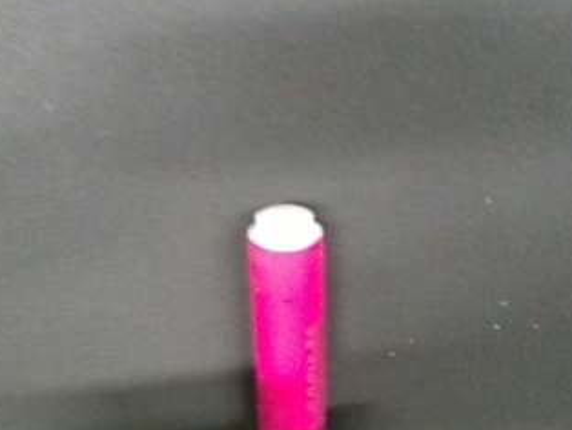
Query: From this vantage point, how far off is pixel x=441, y=234 (centimeters)? Number only.
Result: 15.9
Query: Report the depth value at pixel x=248, y=246. Report lengths in centimeters. Number only.
Result: 15.1
Query: Where along the depth axis is pixel x=39, y=268, counting from the camera (centimeters)? Number only.
Result: 15.8
Query: Find out if pixel x=30, y=325 is farther than 40 cm from the camera
Result: No
Query: Depth reading at pixel x=296, y=392 (centimeters)? Number only.
Result: 15.9
